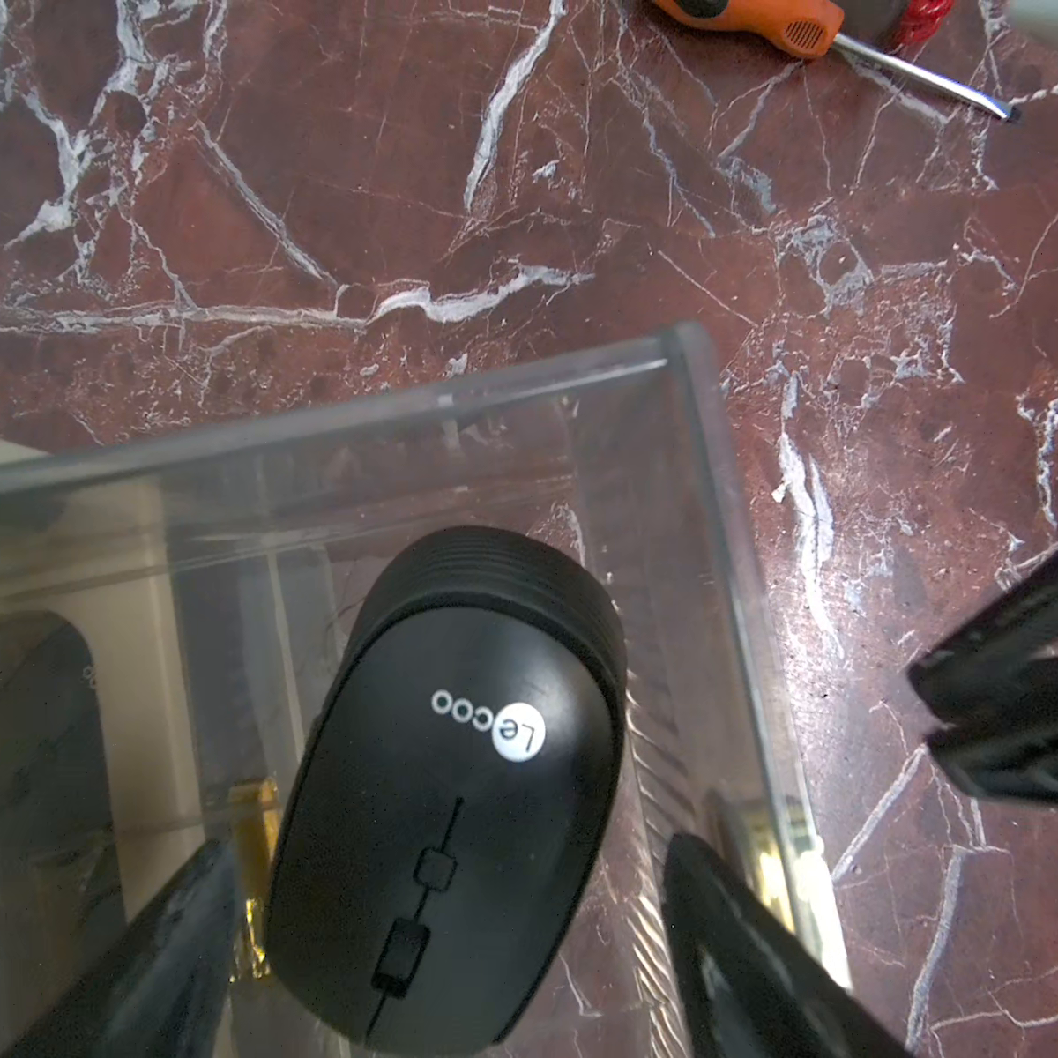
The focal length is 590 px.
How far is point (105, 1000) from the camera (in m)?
0.06
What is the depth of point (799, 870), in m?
0.08
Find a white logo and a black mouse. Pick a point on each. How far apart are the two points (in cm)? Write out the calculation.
White logo: pixel (519, 725), depth: about 10.3 cm
Black mouse: pixel (455, 787), depth: about 10.4 cm
Difference across the image: about 1.5 cm
Depth difference = 10.4 - 10.3 = 0.1 cm
Straight-line distance = sqrt(difference across the image^2 + depth difference^2) = sqrt(1.5^2 + 0.1^2) = 1.5 cm
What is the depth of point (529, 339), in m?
0.30
